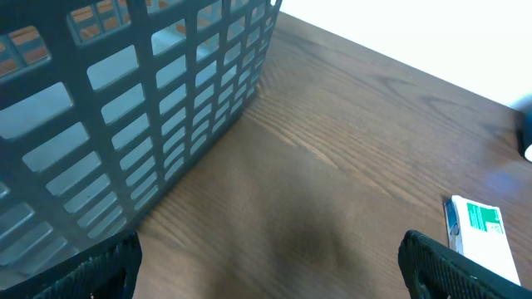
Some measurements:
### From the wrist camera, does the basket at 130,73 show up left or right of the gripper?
left

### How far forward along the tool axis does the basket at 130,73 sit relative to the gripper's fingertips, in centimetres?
6.4

